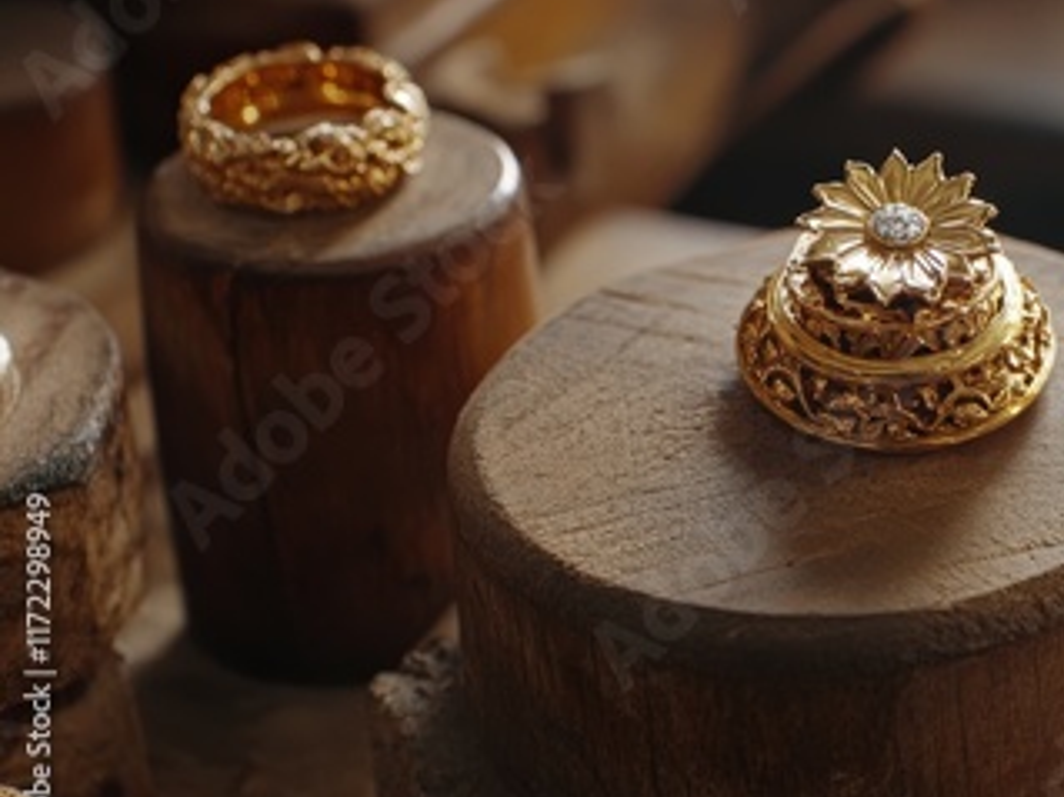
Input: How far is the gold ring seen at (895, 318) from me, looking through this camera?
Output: 303 mm.
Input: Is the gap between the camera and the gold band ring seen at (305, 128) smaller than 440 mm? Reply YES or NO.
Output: YES.
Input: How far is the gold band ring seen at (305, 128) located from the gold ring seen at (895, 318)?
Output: 72 mm.
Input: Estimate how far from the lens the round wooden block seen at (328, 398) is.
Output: 340 mm.
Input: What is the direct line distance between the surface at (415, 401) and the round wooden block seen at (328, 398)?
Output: 8 mm.
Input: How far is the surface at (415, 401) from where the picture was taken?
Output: 342 mm.
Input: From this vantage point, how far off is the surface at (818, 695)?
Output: 290 mm.
